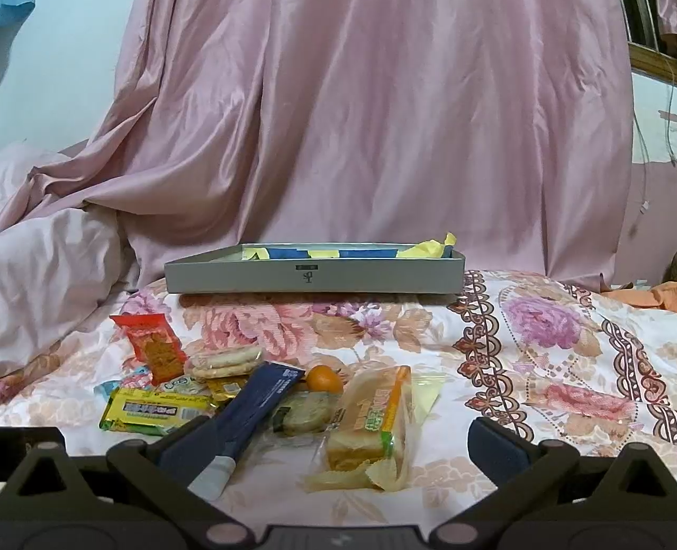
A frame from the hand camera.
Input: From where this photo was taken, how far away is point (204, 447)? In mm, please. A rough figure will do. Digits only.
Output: 103
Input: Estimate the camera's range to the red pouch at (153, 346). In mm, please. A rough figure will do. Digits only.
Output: 409
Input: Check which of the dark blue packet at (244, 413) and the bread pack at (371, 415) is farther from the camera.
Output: dark blue packet
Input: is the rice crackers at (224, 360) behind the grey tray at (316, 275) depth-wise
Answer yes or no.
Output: No.
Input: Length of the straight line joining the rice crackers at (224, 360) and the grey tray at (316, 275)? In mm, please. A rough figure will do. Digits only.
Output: 129
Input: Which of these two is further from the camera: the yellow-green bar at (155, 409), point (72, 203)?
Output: point (72, 203)
